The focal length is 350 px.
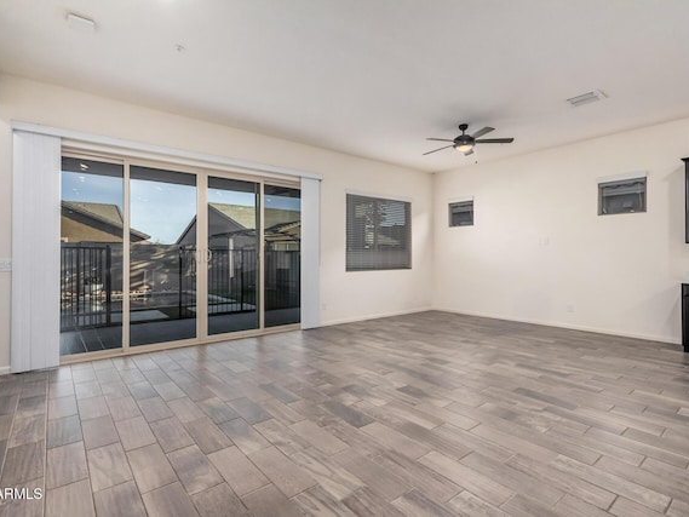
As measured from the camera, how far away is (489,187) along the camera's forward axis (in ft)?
22.4

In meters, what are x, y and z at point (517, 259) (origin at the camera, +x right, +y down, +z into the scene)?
(3.13, 0.02, 6.43)

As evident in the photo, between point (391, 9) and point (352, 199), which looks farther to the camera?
point (352, 199)

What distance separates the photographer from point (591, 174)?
5.50m

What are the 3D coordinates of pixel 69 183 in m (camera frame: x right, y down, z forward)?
(-3.10, -0.85, 3.99)

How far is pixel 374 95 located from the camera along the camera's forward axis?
402 cm

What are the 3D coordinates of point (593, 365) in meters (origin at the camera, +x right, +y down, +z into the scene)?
(2.68, 1.14, 3.81)

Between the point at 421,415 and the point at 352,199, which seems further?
the point at 352,199

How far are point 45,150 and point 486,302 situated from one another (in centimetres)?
696

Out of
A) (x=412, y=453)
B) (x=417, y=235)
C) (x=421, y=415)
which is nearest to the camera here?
(x=412, y=453)

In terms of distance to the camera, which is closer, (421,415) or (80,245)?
(421,415)

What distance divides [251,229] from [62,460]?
368 centimetres

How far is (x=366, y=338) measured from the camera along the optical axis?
16.7 ft

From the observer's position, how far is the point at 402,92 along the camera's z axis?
3.96 metres

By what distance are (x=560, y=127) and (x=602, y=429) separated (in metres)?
4.16

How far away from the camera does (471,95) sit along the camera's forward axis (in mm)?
4003

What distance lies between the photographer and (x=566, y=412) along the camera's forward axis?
2.65 m

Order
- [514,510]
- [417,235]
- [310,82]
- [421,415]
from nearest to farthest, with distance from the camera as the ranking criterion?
[514,510], [421,415], [310,82], [417,235]

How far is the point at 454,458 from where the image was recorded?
2.04 m

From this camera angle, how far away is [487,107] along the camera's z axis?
4.32 meters

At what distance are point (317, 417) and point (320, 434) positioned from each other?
248 millimetres

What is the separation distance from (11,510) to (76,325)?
3627 millimetres

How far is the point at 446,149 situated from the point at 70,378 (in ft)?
19.3
